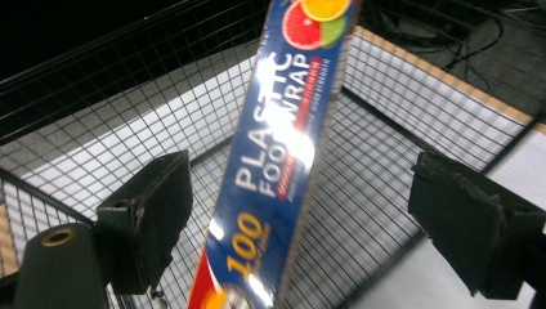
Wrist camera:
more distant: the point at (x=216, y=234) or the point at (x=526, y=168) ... the point at (x=526, y=168)
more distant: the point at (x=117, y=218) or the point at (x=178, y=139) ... the point at (x=178, y=139)
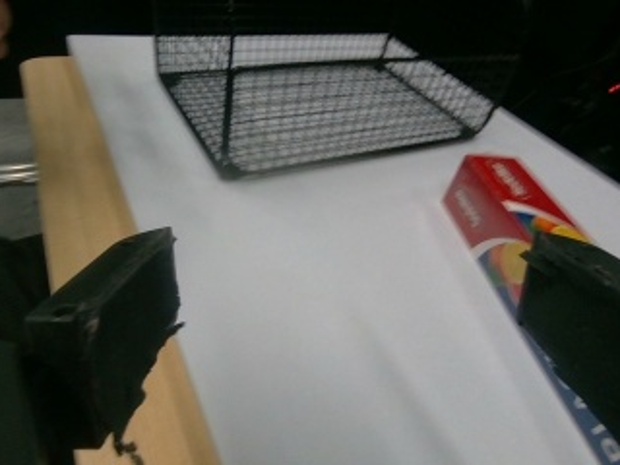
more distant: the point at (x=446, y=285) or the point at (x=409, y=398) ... the point at (x=446, y=285)
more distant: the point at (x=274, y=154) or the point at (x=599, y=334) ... the point at (x=274, y=154)
